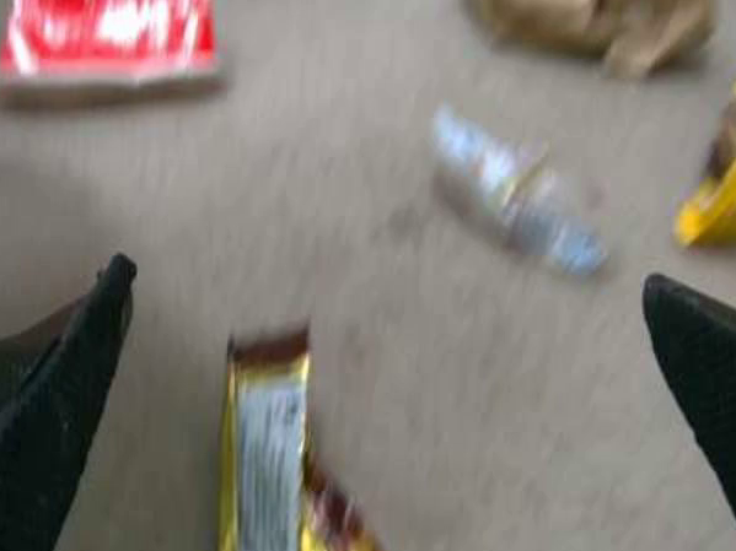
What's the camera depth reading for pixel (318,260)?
30.9 centimeters
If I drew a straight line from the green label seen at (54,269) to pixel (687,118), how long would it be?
I can't tell, because I don't see any green label.
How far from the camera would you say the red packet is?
39.9 centimeters
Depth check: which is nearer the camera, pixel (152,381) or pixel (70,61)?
pixel (152,381)
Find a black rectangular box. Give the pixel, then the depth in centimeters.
The camera can't see the black rectangular box from here.
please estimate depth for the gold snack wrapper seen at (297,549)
22.2 centimeters
